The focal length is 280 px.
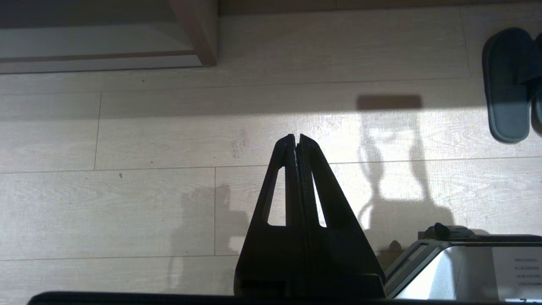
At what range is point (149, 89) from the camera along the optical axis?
67.4 centimetres

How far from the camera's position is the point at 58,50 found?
61.7 cm

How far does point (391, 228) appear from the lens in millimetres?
606

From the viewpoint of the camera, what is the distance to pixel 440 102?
0.650 metres

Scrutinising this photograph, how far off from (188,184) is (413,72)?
1.959 ft

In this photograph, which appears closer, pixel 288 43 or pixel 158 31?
pixel 158 31

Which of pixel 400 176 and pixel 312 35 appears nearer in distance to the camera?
pixel 400 176

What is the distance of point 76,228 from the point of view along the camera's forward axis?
620mm

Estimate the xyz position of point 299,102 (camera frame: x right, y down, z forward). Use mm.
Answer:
(63, -124, 660)

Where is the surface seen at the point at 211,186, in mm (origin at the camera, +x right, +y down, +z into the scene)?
(-143, 74, 629)

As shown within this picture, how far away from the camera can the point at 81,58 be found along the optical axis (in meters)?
0.619

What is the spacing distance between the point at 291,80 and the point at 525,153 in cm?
56.0

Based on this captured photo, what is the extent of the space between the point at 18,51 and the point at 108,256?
50.8 cm

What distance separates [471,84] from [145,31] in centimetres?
77.2

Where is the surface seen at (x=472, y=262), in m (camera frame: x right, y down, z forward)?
(0.261, 0.141, 0.357)

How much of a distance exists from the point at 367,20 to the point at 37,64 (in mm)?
804

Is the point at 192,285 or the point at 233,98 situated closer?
the point at 192,285

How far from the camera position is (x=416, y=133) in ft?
2.100

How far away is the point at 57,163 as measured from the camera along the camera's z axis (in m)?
0.647

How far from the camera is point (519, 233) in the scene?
23.46 inches

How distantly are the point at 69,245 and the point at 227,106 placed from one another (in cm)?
47.9
